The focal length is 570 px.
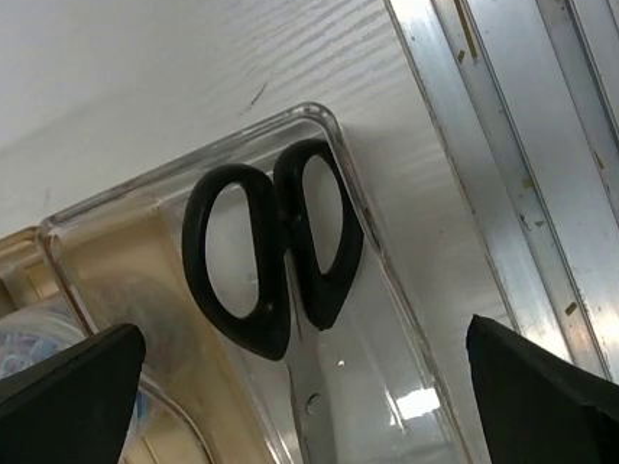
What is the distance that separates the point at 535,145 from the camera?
0.188 metres

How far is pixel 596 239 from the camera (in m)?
0.192

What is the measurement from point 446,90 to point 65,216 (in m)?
0.143

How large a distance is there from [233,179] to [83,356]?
8.0 cm

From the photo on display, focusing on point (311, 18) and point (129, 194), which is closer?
point (311, 18)

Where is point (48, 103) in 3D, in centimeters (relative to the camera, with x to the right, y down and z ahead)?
(-9.5, -4.7, 21.2)

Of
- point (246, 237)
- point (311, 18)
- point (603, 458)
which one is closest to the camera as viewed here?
point (603, 458)

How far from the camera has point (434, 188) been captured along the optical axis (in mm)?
184

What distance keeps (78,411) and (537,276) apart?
0.493ft

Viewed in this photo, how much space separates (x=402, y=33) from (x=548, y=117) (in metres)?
0.055

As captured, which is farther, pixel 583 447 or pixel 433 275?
pixel 433 275

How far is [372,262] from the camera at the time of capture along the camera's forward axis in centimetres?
19.7

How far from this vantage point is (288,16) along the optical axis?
7.32 inches

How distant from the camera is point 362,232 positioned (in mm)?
192

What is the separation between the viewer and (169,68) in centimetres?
19.8

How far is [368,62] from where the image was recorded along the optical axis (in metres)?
0.183

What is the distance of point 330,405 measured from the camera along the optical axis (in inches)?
8.32

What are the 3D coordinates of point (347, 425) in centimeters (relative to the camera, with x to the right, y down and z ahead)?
(1.4, 7.3, 21.2)

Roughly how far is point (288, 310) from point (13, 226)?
12.0cm

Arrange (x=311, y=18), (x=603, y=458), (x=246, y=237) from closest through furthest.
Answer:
(x=603, y=458), (x=311, y=18), (x=246, y=237)

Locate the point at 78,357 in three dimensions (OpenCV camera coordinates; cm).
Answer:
(-4.7, 2.6, 11.7)

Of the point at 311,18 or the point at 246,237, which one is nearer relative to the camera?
the point at 311,18

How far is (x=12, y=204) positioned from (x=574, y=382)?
20.9 centimetres
